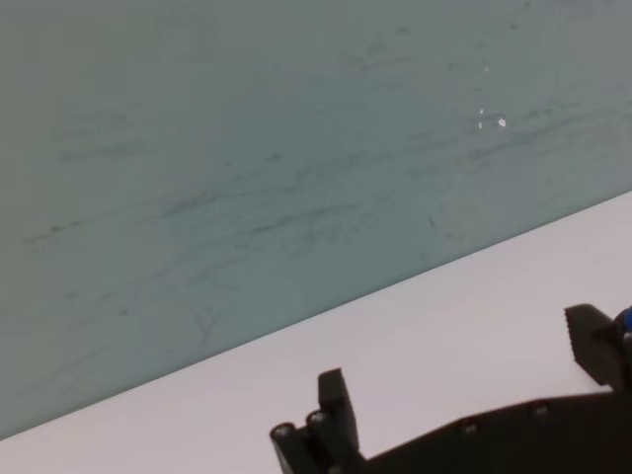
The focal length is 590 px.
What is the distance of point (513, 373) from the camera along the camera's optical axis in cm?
40.3

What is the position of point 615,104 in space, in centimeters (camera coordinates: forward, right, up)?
(68.5, 33.4, 16.5)

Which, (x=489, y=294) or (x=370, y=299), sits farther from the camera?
(x=370, y=299)

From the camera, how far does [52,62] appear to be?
492 millimetres

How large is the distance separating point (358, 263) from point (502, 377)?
23.7cm

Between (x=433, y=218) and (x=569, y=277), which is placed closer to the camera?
(x=569, y=277)

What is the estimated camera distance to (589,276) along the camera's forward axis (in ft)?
1.711

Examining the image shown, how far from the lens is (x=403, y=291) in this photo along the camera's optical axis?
0.602m

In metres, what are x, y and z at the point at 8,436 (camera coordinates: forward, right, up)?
(0.534, -0.280, -0.168)

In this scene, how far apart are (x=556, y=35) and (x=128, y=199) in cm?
47.7

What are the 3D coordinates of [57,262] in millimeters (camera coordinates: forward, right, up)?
(521, -231, -12)

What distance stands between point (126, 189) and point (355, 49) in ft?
0.823

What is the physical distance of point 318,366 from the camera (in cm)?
49.4

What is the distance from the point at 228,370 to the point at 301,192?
0.183 m

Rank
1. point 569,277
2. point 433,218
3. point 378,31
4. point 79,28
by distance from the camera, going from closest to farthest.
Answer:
point 79,28
point 569,277
point 378,31
point 433,218

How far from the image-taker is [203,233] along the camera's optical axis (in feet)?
1.825

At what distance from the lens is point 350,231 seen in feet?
1.980

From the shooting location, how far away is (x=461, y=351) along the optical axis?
455mm

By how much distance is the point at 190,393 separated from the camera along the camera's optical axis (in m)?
0.516

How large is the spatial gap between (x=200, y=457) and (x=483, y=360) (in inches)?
8.27

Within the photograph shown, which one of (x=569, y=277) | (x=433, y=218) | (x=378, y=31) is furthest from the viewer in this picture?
(x=433, y=218)

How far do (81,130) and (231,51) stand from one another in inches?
5.81

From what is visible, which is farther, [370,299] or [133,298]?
[370,299]
